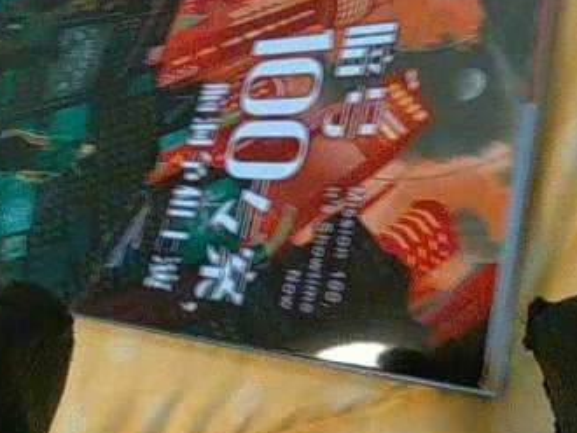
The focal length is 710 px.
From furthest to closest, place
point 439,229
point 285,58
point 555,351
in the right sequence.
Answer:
1. point 285,58
2. point 439,229
3. point 555,351

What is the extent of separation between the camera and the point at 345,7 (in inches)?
6.80

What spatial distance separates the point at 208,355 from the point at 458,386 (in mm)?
62

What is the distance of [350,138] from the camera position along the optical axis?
0.160m

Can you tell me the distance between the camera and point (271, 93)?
0.175 metres

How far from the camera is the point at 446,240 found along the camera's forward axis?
14.2 cm

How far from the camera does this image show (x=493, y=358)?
133 mm

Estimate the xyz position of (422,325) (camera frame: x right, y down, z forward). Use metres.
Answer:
(0.026, 0.022, 0.140)

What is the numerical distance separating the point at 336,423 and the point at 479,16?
9.3 cm

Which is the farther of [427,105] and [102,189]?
[102,189]

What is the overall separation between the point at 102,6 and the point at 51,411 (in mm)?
158

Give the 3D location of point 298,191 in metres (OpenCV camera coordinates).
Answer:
(0.002, -0.005, 0.163)

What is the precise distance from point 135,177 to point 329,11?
0.217 feet

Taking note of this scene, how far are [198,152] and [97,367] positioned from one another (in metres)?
0.063

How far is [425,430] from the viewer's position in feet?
0.469

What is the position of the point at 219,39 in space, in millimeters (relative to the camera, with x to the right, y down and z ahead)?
(-19, -47, 189)

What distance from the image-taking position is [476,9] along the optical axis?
15.5 centimetres

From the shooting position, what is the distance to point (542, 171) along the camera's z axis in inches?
5.83

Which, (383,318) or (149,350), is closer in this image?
(383,318)

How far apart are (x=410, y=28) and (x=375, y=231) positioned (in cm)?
4.7

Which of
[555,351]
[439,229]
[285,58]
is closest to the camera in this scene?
[555,351]

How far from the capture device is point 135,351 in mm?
179
